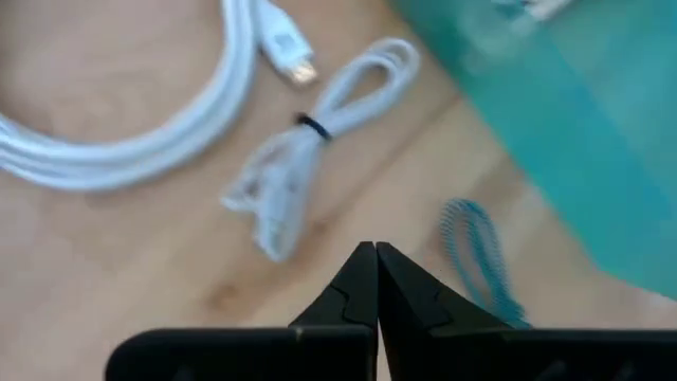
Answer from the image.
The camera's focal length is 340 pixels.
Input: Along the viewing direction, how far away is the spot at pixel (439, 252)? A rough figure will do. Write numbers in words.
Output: seven inches
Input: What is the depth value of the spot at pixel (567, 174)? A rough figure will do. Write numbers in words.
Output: seven inches
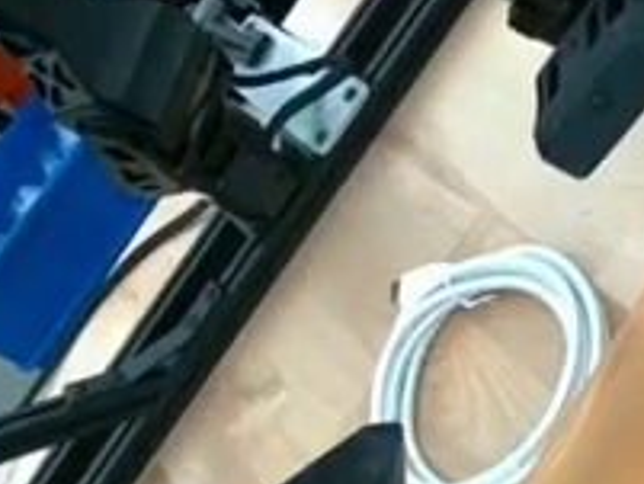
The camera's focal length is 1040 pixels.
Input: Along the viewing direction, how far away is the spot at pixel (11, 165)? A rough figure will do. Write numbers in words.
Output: one hundred one inches
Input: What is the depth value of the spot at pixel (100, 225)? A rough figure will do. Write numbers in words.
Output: ninety-four inches
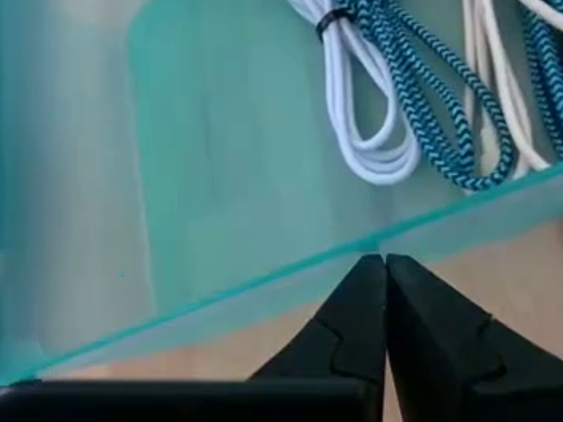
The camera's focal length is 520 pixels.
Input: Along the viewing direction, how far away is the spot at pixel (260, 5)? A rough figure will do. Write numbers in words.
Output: ten inches
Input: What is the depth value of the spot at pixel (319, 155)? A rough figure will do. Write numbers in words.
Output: nine inches
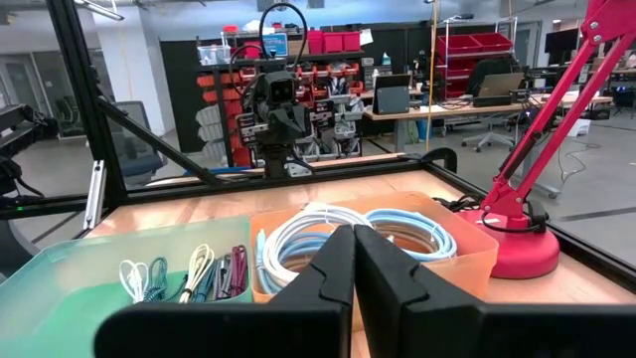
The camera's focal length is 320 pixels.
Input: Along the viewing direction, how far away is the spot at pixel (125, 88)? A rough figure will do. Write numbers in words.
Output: one hundred seventy-five inches
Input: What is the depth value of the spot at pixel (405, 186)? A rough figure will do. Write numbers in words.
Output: twenty-eight inches
